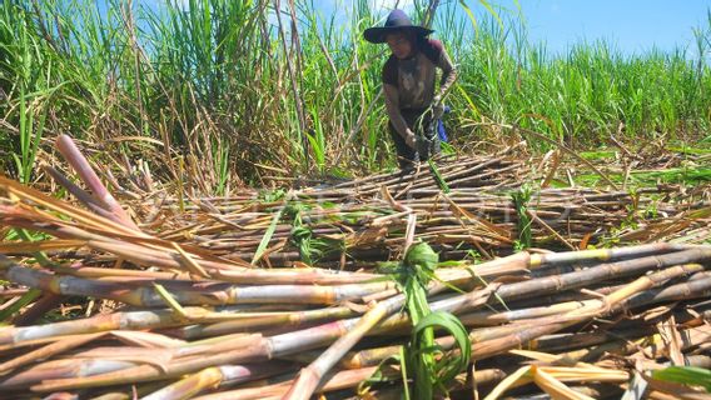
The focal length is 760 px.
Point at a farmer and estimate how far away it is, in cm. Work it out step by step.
Pixel: (412, 85)
Edges: (403, 11), (421, 160)
Size in the image = √((421 − 403)² + (160 − 11)²) = 150 px
Actual size ≈ 89.8 cm
Distance = focal length × actual size / size in the image = 760 × 89.8 / 150 = 455.0 cm
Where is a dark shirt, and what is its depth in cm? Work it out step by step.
Pixel: (416, 80)
Edges: (388, 115), (441, 43)
Size in the image = √((441 − 388)² + (115 − 43)²) = 89 px
Actual size ≈ 54.0 cm
Distance = focal length × actual size / size in the image = 760 × 54.0 / 89 = 461.1 cm
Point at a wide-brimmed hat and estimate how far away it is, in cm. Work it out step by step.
Pixel: (394, 26)
Edges: (363, 33), (431, 29)
Size in the image = √((431 − 363)² + (33 − 29)²) = 68 px
Actual size ≈ 39.5 cm
Distance = focal length × actual size / size in the image = 760 × 39.5 / 68 = 441.5 cm
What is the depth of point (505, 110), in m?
6.120
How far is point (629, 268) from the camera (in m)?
2.288
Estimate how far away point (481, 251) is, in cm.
259.7
